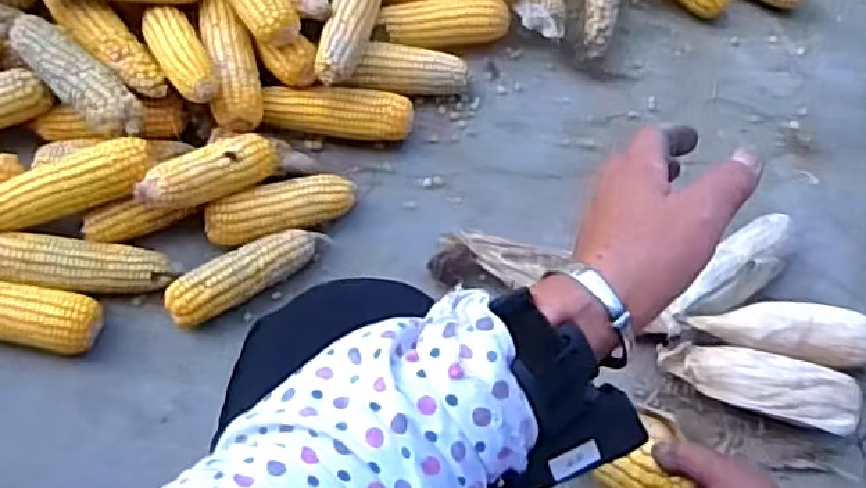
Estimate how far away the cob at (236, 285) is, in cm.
79.7
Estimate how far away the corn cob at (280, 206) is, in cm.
82.0
